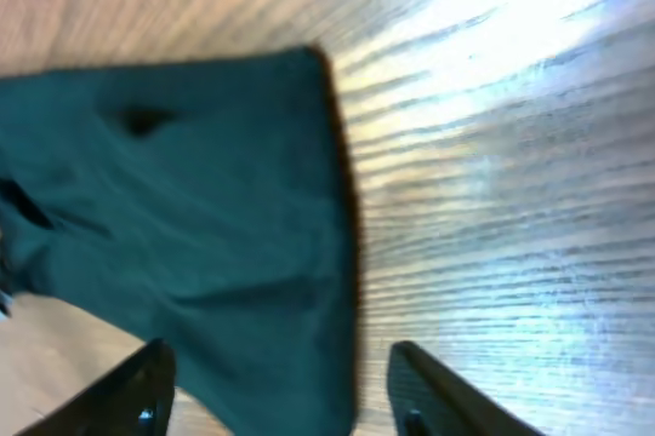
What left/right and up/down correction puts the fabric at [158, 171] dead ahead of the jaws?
6.5 centimeters left; 0.7 centimeters up
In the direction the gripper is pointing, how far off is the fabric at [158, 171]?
12.6 centimeters
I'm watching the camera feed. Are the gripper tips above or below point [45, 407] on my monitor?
above
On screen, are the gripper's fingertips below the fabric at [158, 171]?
yes
